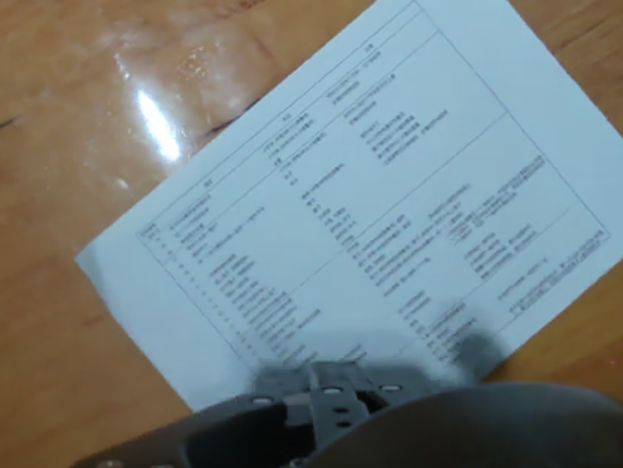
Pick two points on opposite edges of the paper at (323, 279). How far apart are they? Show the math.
Actual size ≈ 29.7 cm
Edge pixels: (184, 397), (565, 75)
Size in pixels = √((565 − 184)² + (397 − 75)²) = 499 px
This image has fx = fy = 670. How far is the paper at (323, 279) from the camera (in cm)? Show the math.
Depth = focal length × actual size / size in pixels = 670 × 29.7 / 499 = 39.9 cm
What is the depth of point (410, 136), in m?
0.402
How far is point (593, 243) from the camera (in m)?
0.404
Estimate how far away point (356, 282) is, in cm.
40.1
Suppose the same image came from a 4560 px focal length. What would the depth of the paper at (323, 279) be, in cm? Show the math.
Depth = focal length × actual size / size in pixels = 4560 × 29.7 / 499 = 271.4 cm
